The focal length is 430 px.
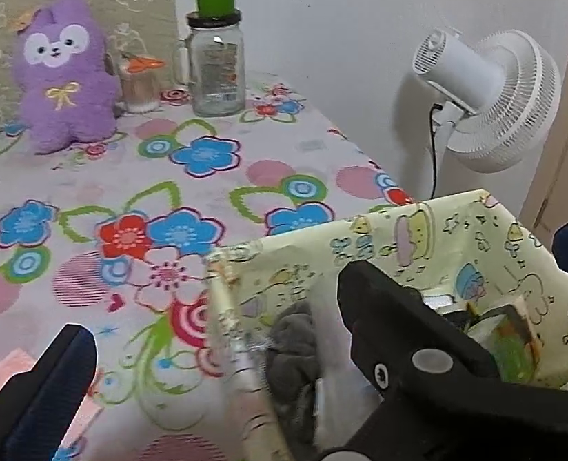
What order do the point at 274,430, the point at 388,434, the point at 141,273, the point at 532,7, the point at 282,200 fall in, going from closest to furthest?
the point at 388,434 < the point at 274,430 < the point at 141,273 < the point at 282,200 < the point at 532,7

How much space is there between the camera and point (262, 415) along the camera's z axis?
0.494 ft

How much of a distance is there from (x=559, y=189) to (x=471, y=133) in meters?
0.623

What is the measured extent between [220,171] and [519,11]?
2.848 feet

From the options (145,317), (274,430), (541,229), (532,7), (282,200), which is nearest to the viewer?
(274,430)

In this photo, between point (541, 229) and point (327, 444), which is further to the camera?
point (541, 229)

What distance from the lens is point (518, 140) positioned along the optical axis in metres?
0.623

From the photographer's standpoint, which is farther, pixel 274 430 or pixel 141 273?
pixel 141 273

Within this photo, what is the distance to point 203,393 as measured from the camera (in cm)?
25.7

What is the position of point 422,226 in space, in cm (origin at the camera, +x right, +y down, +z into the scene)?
(8.7, -0.2, 25.7)

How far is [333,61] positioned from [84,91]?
45.3cm

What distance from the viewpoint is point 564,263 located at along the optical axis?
13.5cm

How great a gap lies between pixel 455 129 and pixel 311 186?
44.7cm

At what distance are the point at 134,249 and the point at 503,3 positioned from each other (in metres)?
0.937

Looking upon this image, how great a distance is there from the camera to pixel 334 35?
701 millimetres

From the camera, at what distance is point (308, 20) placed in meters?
0.665

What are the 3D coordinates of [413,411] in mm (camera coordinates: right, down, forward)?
(20, 27, 57)

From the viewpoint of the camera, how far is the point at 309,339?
0.225 meters

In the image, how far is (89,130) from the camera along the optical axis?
19.37 inches

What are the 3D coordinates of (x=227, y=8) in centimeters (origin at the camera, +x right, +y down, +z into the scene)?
(-6.8, -27.7, 47.6)

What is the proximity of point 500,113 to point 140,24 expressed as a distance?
611mm

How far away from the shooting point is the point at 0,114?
544 mm

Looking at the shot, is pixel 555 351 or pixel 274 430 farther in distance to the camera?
pixel 555 351
